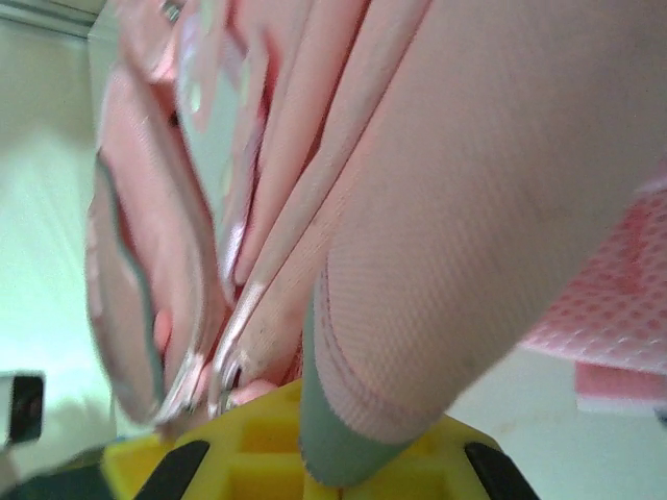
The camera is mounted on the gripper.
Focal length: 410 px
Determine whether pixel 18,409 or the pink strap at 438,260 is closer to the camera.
the pink strap at 438,260
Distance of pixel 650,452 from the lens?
about 11.0 cm
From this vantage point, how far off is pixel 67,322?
about 56.8 cm
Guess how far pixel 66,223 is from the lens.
about 56.4 cm
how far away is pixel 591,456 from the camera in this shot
about 12.1 cm
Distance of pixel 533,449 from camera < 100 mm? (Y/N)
N
